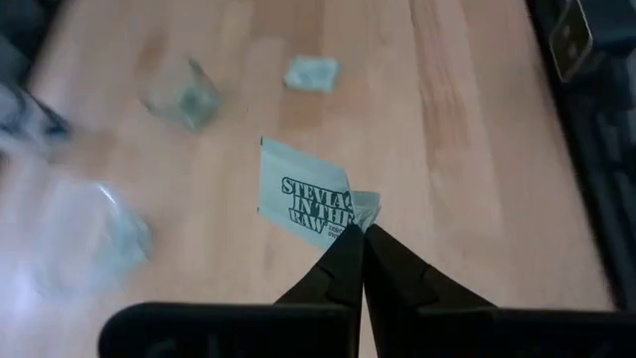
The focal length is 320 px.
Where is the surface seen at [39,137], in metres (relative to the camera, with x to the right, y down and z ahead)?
(-0.371, -0.059, 0.419)

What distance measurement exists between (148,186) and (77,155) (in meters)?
0.148

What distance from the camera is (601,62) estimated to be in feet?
0.664

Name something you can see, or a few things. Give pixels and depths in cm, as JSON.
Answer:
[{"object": "green-and-white Stevia packet", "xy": [303, 203], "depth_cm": 11.3}]

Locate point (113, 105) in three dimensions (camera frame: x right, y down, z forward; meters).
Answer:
(-0.279, -0.103, 0.428)

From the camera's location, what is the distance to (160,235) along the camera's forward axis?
1.060 feet

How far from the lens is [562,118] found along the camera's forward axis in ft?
0.787

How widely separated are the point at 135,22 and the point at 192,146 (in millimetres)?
284

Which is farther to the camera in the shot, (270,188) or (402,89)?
(402,89)

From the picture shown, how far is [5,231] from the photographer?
0.407 metres

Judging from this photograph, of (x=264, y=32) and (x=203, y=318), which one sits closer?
(x=203, y=318)

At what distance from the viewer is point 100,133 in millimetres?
416

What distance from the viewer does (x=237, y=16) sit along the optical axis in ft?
1.346

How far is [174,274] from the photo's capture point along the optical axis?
11.84 inches

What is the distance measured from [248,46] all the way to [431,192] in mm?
275

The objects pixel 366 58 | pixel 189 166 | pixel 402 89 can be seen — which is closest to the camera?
pixel 402 89

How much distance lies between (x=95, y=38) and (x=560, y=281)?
0.667 metres

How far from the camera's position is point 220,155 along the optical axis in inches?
13.20
